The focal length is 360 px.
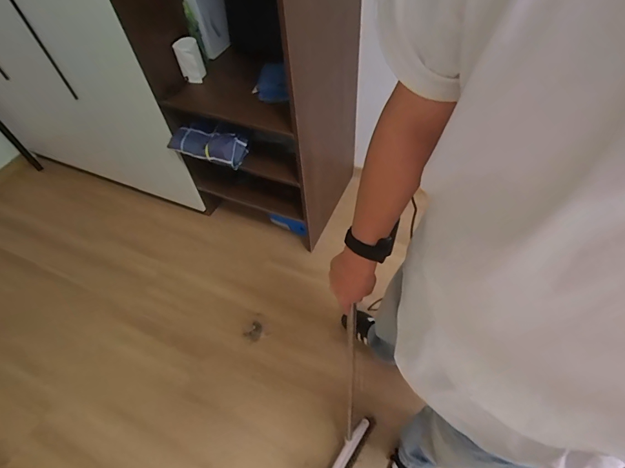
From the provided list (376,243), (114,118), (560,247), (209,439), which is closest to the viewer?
(560,247)

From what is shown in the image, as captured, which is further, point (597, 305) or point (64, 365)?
point (64, 365)

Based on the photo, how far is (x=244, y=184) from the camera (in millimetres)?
1516

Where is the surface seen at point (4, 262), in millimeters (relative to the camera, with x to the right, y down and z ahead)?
(-1384, 129, 1622)

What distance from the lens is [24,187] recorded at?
1.830m

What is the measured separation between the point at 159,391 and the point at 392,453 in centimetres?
84.2

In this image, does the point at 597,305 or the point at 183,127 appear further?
the point at 183,127

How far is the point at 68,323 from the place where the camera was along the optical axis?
148.6 cm

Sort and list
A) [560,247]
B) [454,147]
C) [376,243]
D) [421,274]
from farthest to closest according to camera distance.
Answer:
1. [376,243]
2. [421,274]
3. [454,147]
4. [560,247]

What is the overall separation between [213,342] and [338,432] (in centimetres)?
57.5

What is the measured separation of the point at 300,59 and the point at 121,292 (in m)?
1.189

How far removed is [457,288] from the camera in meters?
0.336

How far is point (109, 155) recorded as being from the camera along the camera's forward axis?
1532mm

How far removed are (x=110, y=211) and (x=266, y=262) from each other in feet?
2.781

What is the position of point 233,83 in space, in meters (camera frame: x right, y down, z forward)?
(-0.289, -0.550, 1.318)

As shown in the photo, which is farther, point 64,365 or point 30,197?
point 30,197

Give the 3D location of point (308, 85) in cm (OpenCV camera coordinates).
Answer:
(-1.3, -54.3, 131.8)

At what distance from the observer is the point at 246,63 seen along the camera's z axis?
1.365 meters

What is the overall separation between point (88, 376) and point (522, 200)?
5.257ft

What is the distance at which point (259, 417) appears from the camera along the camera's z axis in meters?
1.217

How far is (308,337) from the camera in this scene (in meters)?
1.419

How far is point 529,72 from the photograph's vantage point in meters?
0.192

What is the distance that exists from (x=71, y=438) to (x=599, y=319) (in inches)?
61.13
